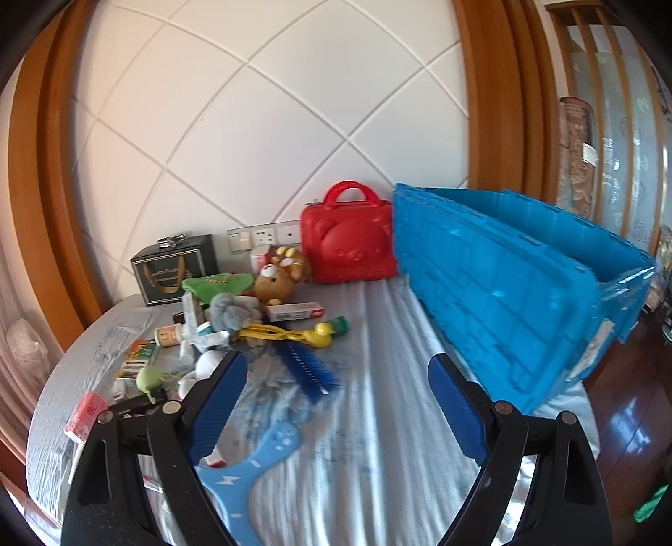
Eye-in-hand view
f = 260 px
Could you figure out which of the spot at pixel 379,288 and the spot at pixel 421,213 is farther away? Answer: Looks like the spot at pixel 379,288.
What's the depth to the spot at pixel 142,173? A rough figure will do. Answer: Approximately 64 centimetres.
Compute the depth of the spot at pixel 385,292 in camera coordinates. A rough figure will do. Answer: I'd say 73 centimetres.
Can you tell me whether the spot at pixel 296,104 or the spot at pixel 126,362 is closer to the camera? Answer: The spot at pixel 126,362 sits closer.
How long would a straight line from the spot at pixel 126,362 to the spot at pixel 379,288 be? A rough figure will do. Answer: Just about 73 centimetres.
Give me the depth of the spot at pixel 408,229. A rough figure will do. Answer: The spot at pixel 408,229 sits about 61 centimetres away.
